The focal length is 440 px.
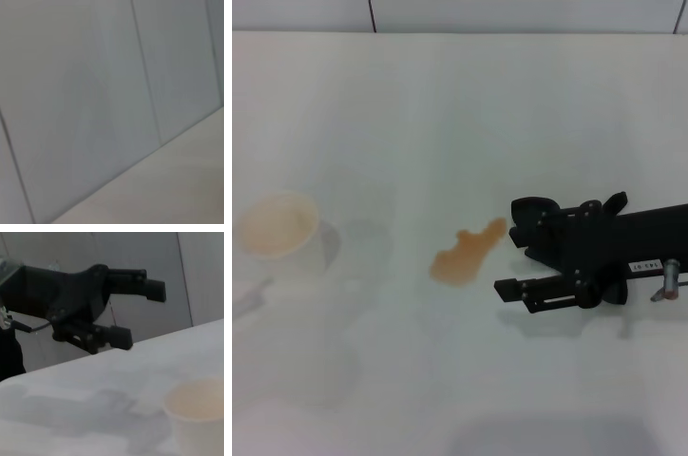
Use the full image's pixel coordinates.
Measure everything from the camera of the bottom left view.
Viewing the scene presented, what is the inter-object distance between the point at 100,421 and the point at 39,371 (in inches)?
8.12

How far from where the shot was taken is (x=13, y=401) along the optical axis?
0.63m

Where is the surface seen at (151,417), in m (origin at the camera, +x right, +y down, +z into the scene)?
(0.047, 0.087, 0.522)

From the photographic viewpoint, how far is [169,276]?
2111 millimetres

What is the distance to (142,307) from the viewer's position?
2.17 m

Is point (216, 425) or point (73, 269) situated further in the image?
point (73, 269)

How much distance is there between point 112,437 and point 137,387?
110 millimetres

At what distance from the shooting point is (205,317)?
78.85 inches

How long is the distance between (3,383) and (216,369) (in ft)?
1.06

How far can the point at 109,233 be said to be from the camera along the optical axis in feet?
6.60

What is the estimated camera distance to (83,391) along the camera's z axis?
0.62 metres

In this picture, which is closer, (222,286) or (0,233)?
(222,286)

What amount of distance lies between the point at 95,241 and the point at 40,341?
53.2 cm

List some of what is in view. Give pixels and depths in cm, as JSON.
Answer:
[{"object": "cup", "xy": [207, 427], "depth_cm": 35.2}]

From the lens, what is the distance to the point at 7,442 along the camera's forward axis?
541mm

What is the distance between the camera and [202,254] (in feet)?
6.00

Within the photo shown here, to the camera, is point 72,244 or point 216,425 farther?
point 72,244

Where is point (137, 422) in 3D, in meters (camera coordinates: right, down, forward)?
(0.029, 0.093, 0.519)
